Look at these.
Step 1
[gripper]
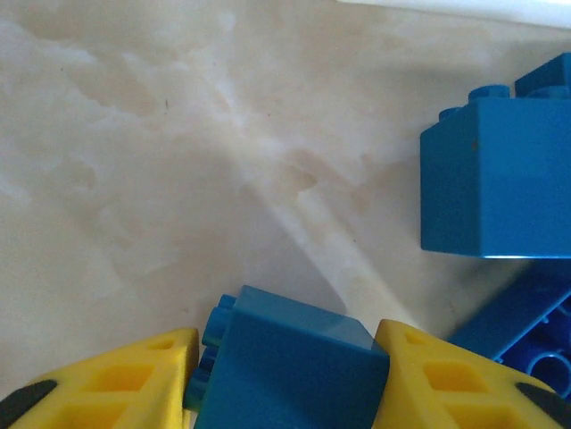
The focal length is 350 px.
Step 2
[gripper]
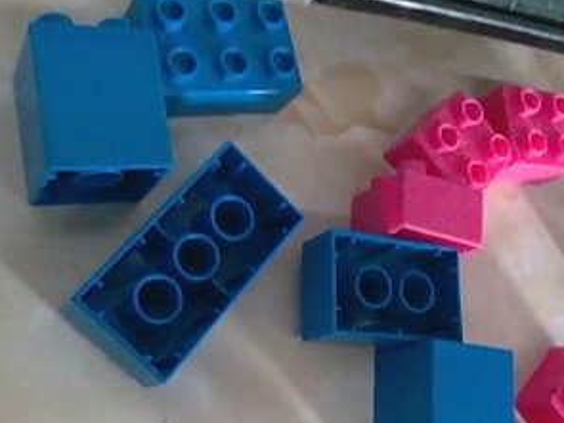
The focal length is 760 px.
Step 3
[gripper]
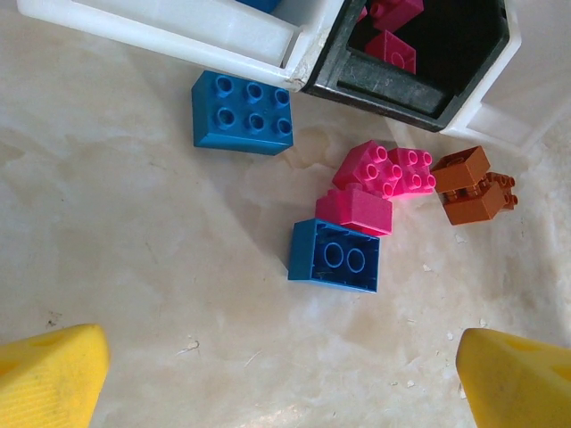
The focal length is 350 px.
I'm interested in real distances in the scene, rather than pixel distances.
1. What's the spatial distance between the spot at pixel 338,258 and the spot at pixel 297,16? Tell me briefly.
~122 mm
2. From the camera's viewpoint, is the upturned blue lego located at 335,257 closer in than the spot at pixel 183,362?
no
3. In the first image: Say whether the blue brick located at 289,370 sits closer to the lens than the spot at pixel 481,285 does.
yes
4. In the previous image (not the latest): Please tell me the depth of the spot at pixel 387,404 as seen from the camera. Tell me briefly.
232 mm.
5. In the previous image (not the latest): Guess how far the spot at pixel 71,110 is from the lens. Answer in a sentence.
It's roughly 189 mm from the lens.
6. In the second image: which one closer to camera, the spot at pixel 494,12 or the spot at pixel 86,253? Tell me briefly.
The spot at pixel 86,253, I think.
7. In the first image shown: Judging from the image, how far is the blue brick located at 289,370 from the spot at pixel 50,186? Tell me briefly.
Around 91 mm, point to point.
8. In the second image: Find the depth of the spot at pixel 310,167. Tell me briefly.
Around 254 mm.
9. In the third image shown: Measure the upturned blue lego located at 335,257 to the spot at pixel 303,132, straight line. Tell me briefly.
approx 80 mm
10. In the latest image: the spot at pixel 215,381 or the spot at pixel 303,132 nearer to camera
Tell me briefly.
the spot at pixel 215,381
